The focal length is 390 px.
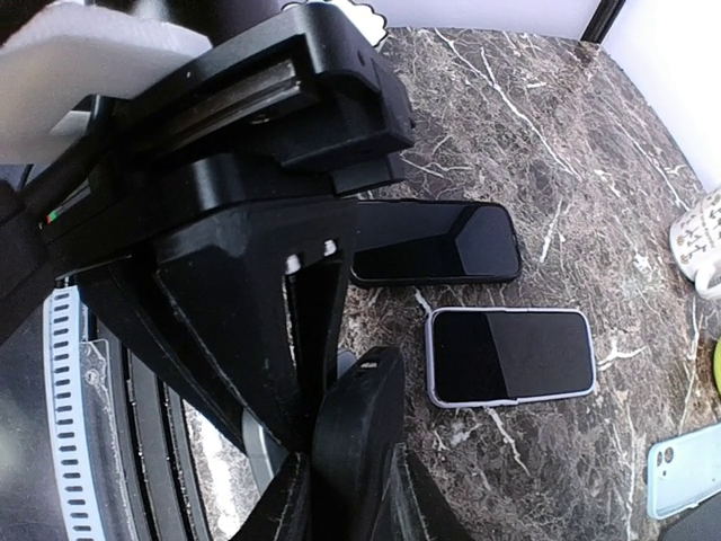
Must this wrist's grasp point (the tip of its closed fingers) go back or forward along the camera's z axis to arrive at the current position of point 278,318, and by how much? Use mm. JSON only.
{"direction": "back", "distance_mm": 19}

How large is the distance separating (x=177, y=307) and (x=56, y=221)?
4.1cm

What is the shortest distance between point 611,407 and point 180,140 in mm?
365

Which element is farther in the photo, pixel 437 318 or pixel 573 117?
pixel 573 117

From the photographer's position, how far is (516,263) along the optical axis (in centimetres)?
31.0

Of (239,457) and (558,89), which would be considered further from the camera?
(558,89)

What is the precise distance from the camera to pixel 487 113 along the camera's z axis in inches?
15.53

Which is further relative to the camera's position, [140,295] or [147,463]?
[147,463]

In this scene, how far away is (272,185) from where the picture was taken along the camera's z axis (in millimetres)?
71

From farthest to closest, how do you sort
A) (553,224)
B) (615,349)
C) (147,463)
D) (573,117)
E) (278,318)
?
1. (573,117)
2. (553,224)
3. (615,349)
4. (147,463)
5. (278,318)

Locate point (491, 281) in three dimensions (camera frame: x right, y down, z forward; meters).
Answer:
(0.118, 0.008, 0.307)

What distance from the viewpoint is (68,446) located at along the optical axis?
0.746 feet

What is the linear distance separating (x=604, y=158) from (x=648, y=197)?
76 millimetres

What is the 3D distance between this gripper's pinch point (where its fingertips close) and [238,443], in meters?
0.031

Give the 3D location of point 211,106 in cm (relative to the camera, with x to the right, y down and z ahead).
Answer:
(-2.4, -2.9, 6.1)

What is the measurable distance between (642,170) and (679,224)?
0.098 meters

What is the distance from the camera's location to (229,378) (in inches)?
3.07

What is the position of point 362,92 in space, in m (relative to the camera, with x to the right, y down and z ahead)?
(0.002, -0.031, 0.062)

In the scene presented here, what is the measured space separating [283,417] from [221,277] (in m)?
0.038

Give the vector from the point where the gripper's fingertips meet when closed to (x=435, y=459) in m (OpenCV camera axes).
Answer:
(0.062, 0.084, 0.160)

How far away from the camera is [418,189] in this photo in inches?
13.48

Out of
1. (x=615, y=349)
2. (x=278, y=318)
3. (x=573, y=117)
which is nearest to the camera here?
(x=278, y=318)

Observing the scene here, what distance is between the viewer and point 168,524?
8.59 inches

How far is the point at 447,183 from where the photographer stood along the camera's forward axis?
1.143 feet

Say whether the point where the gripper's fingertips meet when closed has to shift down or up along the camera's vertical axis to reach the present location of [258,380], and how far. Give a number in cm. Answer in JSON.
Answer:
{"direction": "up", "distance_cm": 2.9}

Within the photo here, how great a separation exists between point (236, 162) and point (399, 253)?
0.822 feet

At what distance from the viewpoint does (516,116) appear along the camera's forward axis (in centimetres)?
39.8
